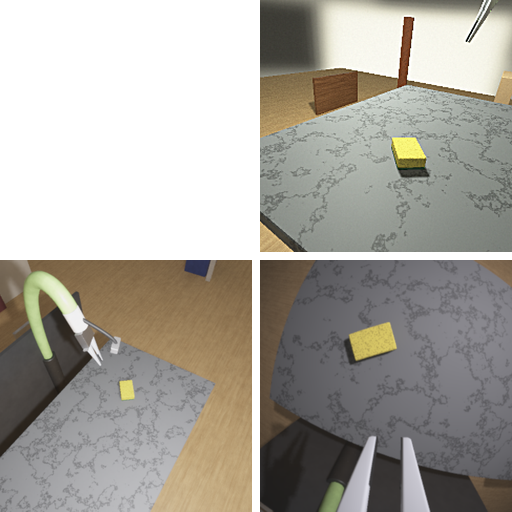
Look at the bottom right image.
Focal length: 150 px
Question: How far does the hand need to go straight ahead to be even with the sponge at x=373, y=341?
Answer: Approximately 26.1 cm

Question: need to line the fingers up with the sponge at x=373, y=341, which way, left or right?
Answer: Left

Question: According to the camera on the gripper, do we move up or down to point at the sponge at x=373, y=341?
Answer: Up

